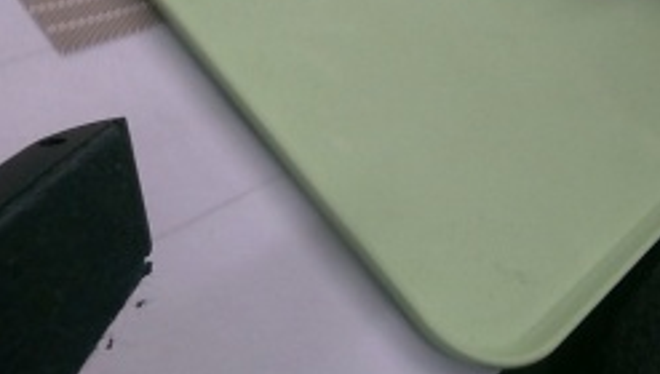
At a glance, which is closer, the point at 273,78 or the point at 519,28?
the point at 273,78

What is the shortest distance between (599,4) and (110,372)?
1.065ft

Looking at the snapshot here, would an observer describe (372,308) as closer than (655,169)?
Yes

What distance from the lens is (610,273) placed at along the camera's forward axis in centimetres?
22.3

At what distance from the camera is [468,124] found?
0.260 meters

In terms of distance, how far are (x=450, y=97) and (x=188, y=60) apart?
116 mm

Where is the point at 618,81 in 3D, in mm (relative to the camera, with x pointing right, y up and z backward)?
(158, 58, -302)

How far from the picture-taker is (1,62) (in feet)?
0.751

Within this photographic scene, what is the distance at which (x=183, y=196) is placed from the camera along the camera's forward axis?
214 mm

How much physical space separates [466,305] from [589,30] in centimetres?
20.1

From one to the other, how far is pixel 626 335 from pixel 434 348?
0.384 feet

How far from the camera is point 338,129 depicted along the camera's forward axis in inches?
9.51

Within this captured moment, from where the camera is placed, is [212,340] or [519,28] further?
[519,28]

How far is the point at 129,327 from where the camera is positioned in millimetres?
184

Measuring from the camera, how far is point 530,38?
0.998 feet

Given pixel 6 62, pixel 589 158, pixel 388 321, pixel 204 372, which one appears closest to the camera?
pixel 204 372

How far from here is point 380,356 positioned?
19.5 centimetres

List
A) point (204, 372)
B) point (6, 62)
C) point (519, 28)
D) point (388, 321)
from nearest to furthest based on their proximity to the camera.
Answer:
point (204, 372) → point (388, 321) → point (6, 62) → point (519, 28)

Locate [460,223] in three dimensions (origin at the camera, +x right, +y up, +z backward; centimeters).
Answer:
(5.3, -1.4, -22.9)

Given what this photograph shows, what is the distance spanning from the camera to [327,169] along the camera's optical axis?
229 mm

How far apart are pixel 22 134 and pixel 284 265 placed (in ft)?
0.335

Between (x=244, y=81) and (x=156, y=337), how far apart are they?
11.0 cm

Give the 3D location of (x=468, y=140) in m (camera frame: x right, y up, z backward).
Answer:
(0.062, 0.021, -0.254)
